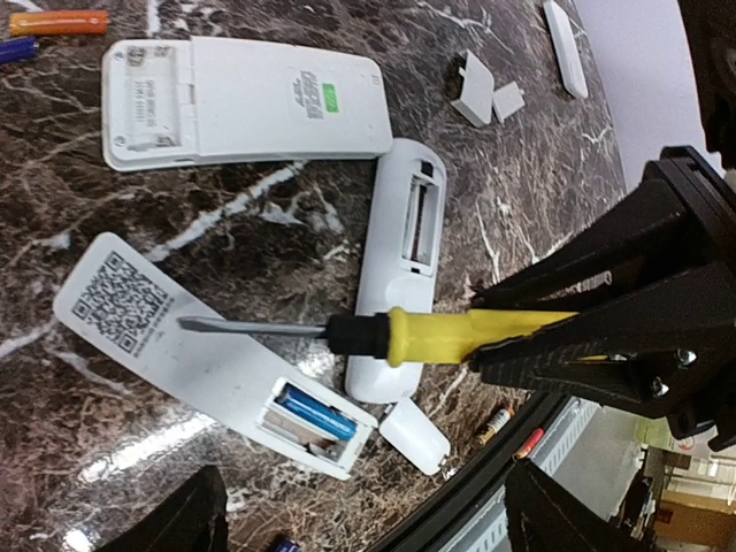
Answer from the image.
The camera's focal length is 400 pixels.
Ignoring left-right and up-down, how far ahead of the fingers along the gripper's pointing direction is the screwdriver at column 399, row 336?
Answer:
Roughly 3.3 centimeters.
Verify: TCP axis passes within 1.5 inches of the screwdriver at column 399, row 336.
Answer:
yes
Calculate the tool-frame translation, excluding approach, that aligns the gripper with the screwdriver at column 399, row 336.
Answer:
Right by 0.9 centimeters and up by 2.6 centimeters.
